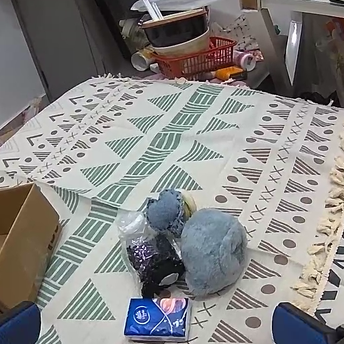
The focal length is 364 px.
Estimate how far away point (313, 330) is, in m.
0.097
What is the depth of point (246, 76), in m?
0.820
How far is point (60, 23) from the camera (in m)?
1.507
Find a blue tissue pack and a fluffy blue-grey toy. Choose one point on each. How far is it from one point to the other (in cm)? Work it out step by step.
Blue tissue pack: pixel (158, 319), depth ≈ 39.8 cm
Fluffy blue-grey toy: pixel (212, 254), depth ≈ 38.7 cm
Difference in the image plane ≈ 9.6 cm
Depth difference = 39.8 - 38.7 = 1.1 cm
Straight-line distance = sqrt(difference in the image plane^2 + depth difference^2) = sqrt(9.6^2 + 1.1^2) = 9.7 cm
